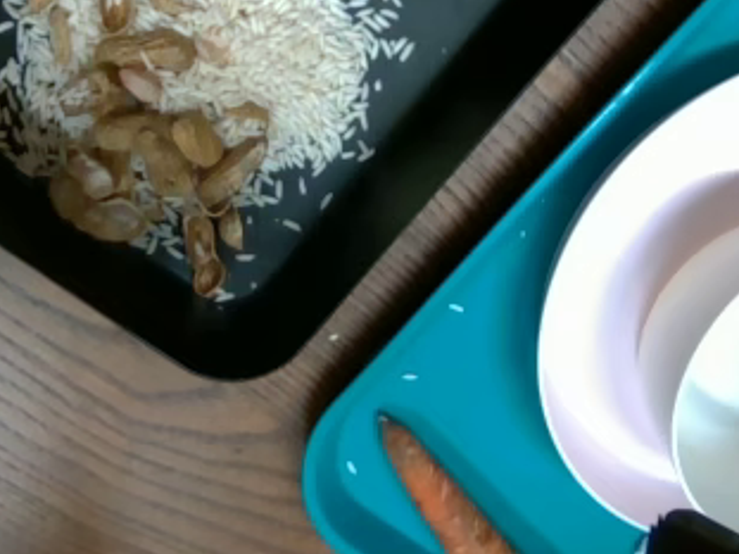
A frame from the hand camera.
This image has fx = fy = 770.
camera to the spot at pixel (250, 131) distance pls
Answer: 0.230 m.
camera to the spot at pixel (588, 317) distance pls
Answer: 0.278 m.
camera to the spot at pixel (561, 108) distance pls
Answer: 0.264 m.
camera to the spot at pixel (41, 521) distance pls
Answer: 0.282 m.
camera to the spot at pixel (657, 139) distance pls
Answer: 0.253 m.
